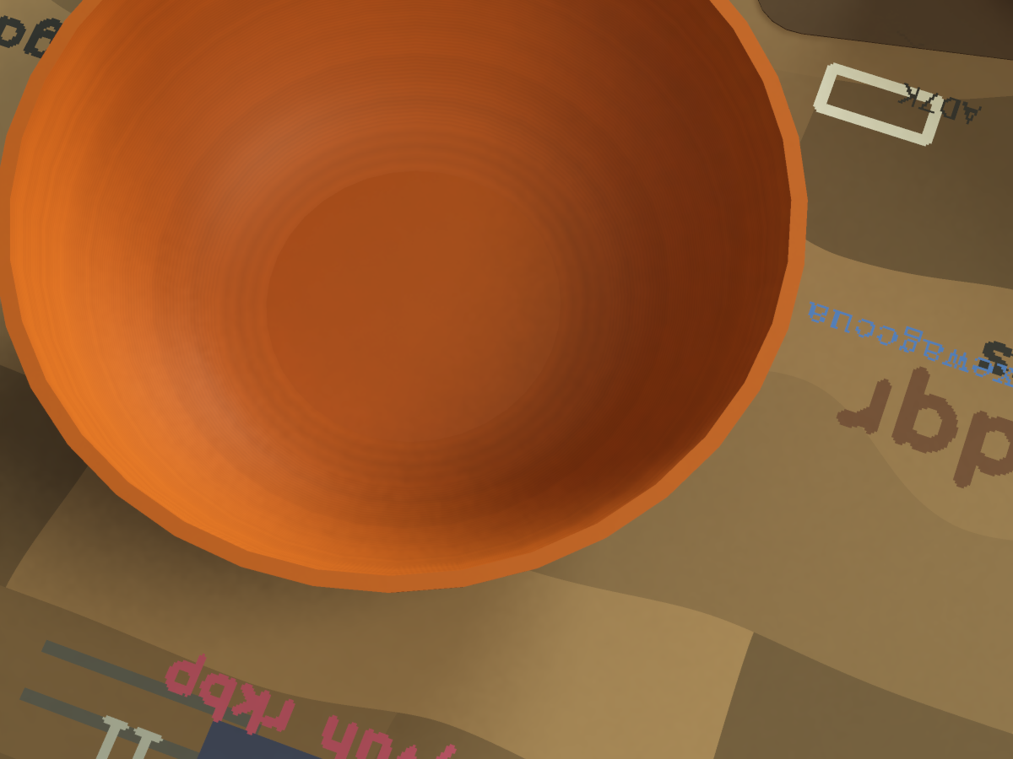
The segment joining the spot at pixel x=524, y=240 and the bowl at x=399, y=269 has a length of 26 mm.
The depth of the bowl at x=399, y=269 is 451 mm.
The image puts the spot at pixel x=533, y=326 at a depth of 446 mm.
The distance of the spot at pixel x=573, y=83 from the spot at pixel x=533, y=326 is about 51 mm.
